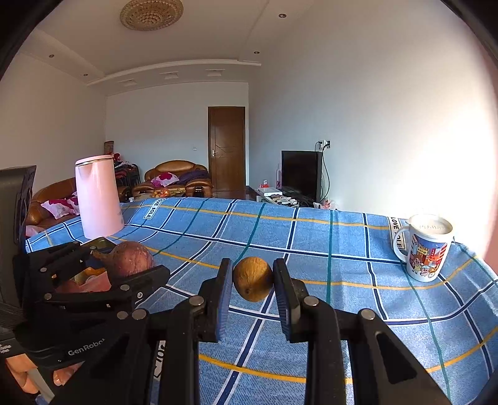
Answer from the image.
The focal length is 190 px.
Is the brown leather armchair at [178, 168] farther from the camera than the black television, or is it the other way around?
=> brown leather armchair
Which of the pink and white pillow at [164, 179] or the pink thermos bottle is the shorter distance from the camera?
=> pink thermos bottle
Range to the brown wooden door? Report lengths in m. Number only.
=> 4.143
